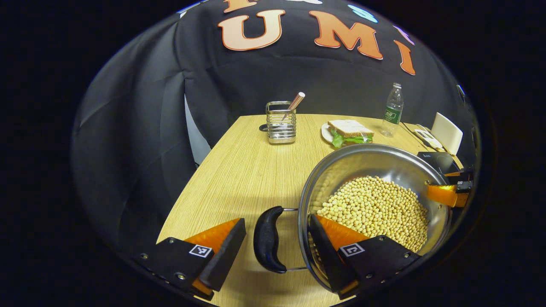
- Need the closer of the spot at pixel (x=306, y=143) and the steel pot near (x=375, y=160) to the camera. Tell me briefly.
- The steel pot near (x=375, y=160), I think.
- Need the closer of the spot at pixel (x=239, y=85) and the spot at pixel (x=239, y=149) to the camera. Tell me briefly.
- The spot at pixel (x=239, y=149), I think.
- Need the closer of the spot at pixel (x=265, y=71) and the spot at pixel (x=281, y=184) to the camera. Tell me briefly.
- The spot at pixel (x=281, y=184), I think.
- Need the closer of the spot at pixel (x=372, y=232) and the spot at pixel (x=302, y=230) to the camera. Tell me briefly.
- The spot at pixel (x=302, y=230), I think.
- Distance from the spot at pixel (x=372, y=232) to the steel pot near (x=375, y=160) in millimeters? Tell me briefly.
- Looks like 146 mm.
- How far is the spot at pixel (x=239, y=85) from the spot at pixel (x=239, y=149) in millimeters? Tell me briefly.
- The distance is about 462 mm.
